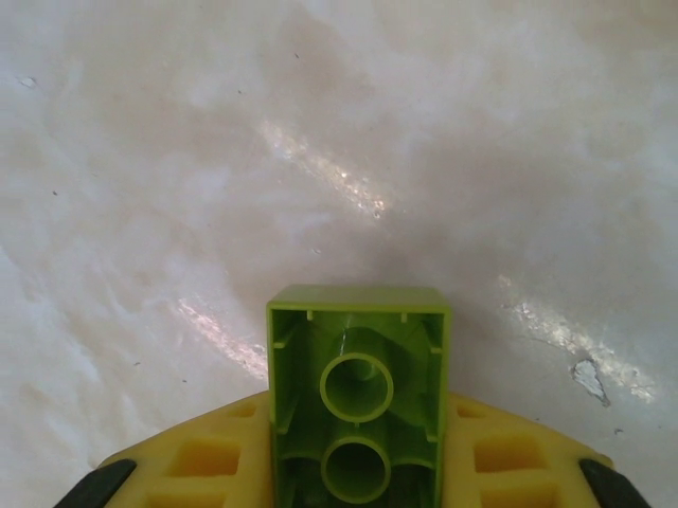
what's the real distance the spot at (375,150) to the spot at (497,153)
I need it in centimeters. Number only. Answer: 3.0
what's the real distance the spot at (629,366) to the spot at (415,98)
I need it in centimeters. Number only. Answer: 8.2
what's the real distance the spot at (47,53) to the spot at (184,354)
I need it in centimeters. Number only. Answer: 10.0
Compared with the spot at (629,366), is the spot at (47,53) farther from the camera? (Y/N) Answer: Y
